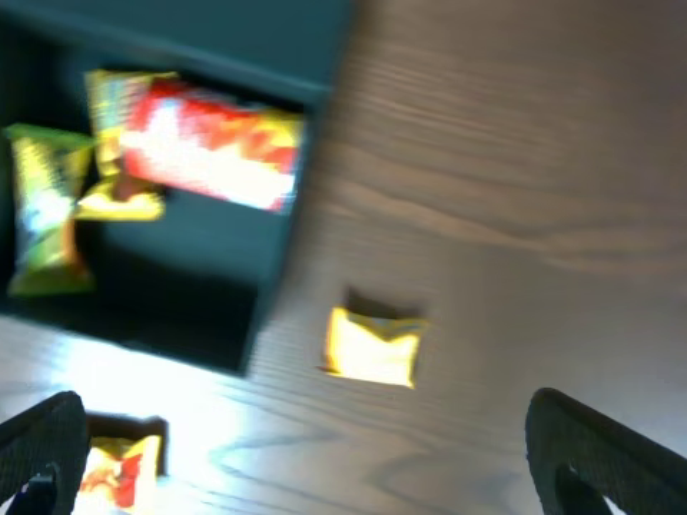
Q1. If a bug swapped left and right in a detector, which object would it wrongly call the right one, the yellow-green snack packet at (50, 150) or the yellow Apollo cake packet at (371, 344)?
A1. The yellow-green snack packet.

Q2. If this image were split down the middle into two tiles, which tile would lack the yellow-green snack packet at (50, 150), left or right?
A2. Right.

